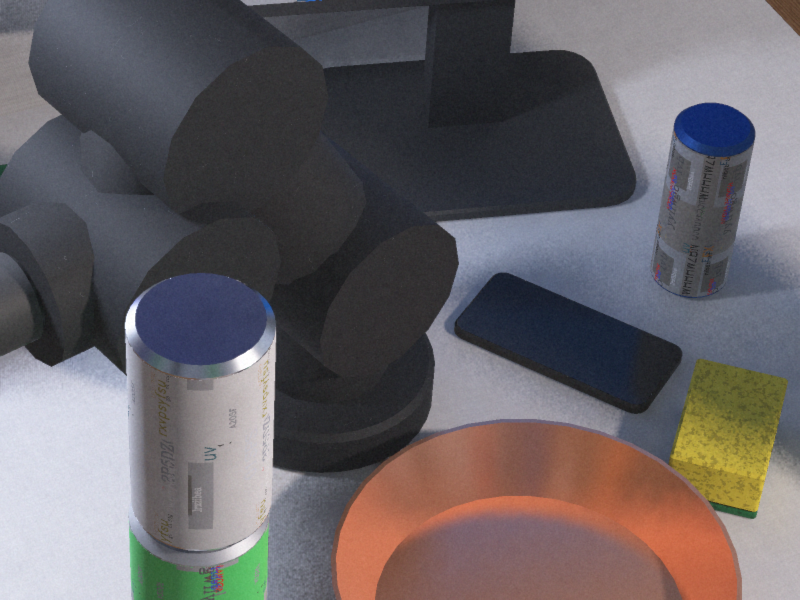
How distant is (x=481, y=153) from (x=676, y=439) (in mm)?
320

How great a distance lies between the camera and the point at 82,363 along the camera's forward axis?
5.294 ft

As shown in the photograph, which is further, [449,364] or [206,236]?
[449,364]

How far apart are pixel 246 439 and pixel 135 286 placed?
0.200 m

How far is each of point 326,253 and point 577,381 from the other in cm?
24.5

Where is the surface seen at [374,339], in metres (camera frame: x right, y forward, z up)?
(-0.015, 1.498, -0.024)

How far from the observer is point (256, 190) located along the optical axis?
1.333 m

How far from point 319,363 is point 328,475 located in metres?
0.076

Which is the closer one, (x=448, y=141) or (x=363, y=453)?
(x=363, y=453)

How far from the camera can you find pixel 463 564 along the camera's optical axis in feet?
4.931

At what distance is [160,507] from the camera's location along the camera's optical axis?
1.137 meters

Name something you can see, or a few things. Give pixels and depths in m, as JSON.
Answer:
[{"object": "monitor", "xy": [475, 117], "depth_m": 1.789}, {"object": "can", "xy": [200, 410], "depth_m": 1.086}]

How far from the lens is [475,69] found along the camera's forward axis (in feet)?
5.769

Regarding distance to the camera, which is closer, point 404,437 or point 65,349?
point 65,349

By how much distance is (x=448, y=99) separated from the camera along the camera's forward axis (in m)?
1.773

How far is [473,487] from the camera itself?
5.047 feet

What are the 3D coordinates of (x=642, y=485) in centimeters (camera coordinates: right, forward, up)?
(14.8, 152.3, -11.3)

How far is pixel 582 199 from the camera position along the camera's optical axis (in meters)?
1.742
